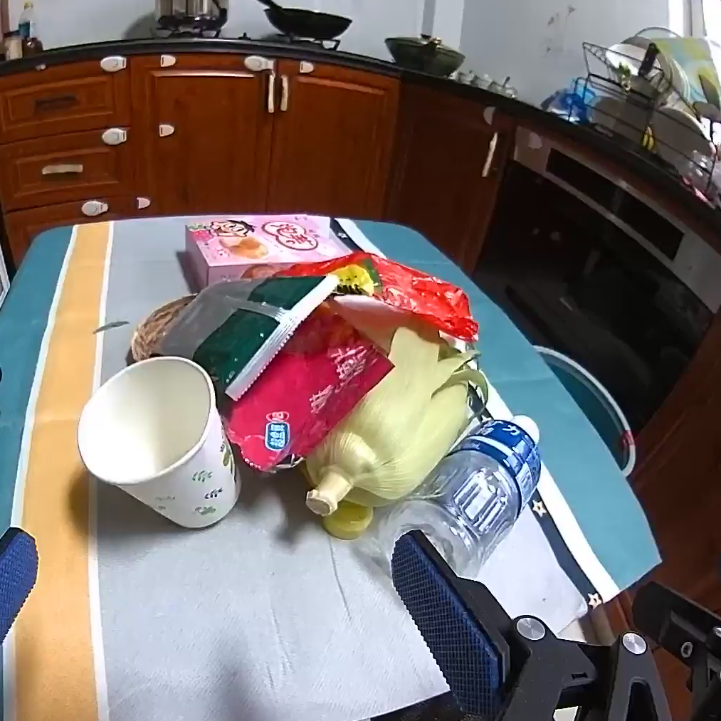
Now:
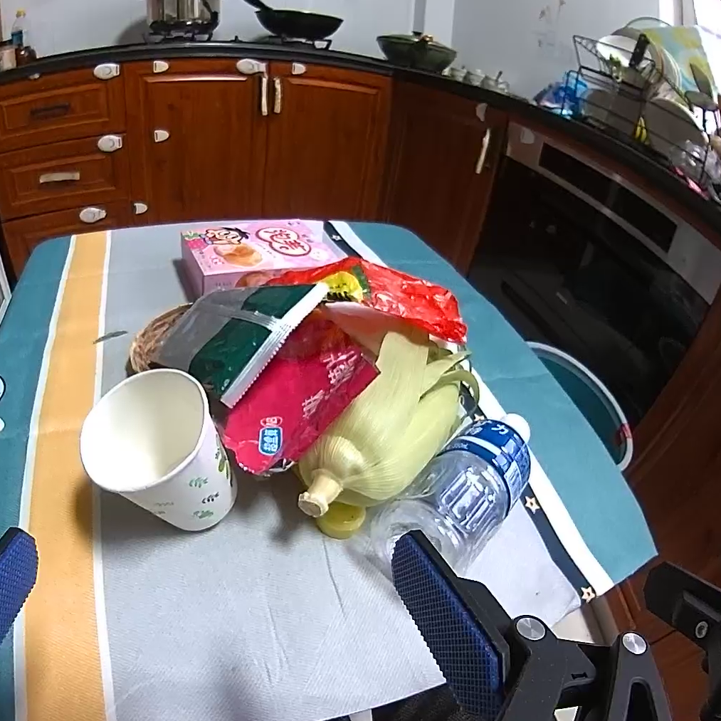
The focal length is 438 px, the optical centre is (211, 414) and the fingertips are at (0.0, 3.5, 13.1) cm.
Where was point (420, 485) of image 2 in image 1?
[431, 485]
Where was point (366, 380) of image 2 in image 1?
[379, 374]
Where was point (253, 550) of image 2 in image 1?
[256, 549]
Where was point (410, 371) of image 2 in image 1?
[421, 368]
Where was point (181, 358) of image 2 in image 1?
[184, 349]
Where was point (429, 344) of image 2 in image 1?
[439, 341]
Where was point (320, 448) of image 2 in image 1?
[330, 444]
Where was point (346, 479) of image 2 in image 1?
[357, 477]
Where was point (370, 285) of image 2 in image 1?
[381, 279]
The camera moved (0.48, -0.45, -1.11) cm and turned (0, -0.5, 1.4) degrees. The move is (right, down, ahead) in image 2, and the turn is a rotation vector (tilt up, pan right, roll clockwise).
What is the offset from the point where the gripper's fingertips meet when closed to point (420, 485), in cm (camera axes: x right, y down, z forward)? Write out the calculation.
Same point in image 1: (431, 485)
Lens distortion: too large to triangulate
Estimated depth ≈ 23.2 cm
Right of the camera ≈ 12.2 cm
Down from the camera ≈ 4.2 cm
From the fingertips = (right, down, depth) − fingertips = (12.2, 4.2, 23.2) − (0.0, 3.5, 13.1) = (12.2, 0.7, 10.1) cm
Between the fingers? no
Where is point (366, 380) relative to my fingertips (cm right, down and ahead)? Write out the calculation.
Same point in image 1: (379, 374)
Lens distortion: too large to triangulate
Estimated depth ≈ 21.7 cm
Right of the camera ≈ 8.1 cm
Down from the camera ≈ -1.8 cm
From the fingertips = (right, down, depth) − fingertips = (8.1, -1.8, 21.7) − (0.0, 3.5, 13.1) = (8.1, -5.3, 8.6) cm
Between the fingers? no
